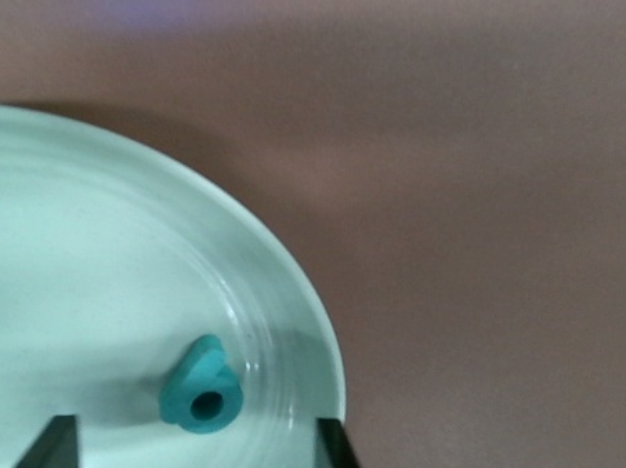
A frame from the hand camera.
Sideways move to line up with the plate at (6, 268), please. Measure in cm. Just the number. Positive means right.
-5.4
